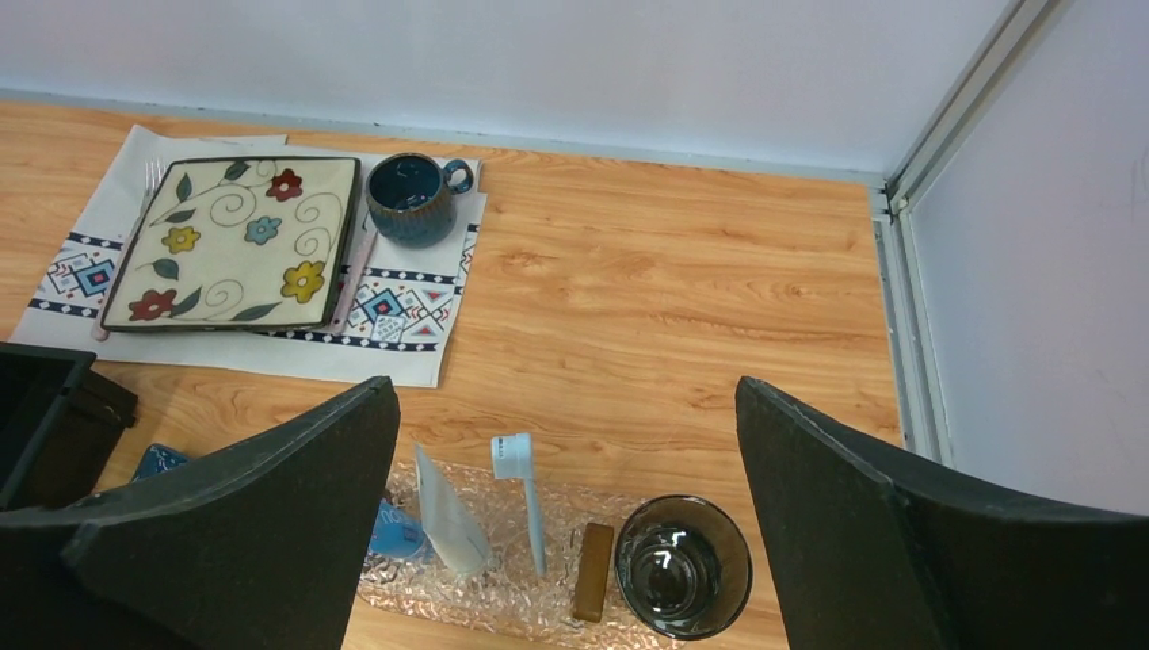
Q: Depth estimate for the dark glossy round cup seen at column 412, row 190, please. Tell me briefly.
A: That's 23.2 inches.
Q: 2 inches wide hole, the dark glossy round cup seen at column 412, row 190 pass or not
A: Nope
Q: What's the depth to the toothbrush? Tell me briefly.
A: Somewhere near 11.8 inches.
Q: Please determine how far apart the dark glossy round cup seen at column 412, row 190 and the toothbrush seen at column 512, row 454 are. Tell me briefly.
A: 14.8 inches
